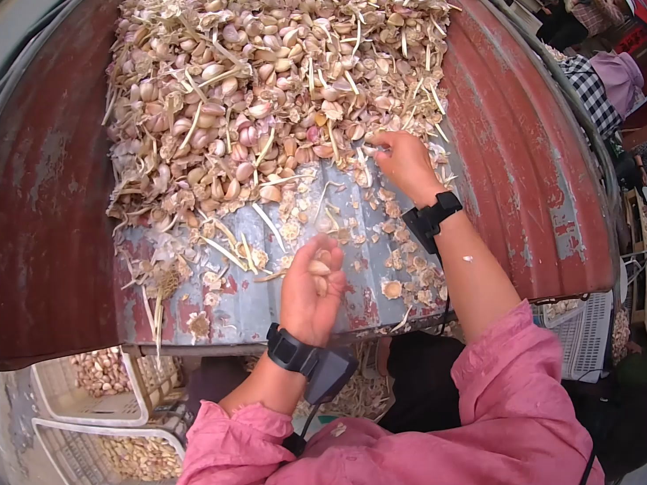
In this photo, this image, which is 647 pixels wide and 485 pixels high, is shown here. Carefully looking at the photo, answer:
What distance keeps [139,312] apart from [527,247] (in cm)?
55.6

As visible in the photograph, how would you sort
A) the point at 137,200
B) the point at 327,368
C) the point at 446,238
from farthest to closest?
1. the point at 137,200
2. the point at 446,238
3. the point at 327,368

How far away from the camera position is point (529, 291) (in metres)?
0.298

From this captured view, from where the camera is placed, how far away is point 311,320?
0.905 ft

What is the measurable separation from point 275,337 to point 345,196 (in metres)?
0.242

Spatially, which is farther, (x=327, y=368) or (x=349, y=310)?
(x=349, y=310)

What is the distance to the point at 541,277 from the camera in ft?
0.915

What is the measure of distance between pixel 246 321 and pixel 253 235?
0.388ft

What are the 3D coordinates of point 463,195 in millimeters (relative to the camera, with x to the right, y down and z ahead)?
(252, -85, 439)

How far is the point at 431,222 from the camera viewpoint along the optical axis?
0.300 metres

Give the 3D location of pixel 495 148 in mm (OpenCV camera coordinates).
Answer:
(271, -147, 347)

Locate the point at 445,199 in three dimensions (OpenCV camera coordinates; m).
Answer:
(0.141, -0.049, 0.288)

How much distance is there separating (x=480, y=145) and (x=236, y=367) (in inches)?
20.53

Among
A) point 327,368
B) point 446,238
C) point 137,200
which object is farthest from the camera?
point 137,200

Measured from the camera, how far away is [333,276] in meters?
0.298

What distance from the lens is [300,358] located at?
0.261 m

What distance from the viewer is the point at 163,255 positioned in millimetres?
325

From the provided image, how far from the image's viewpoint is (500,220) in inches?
14.01

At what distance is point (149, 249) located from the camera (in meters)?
0.334

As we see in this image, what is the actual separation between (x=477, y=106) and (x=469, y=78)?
0.208 feet

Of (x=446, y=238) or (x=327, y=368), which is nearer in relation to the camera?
(x=327, y=368)

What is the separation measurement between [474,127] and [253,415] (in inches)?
20.88
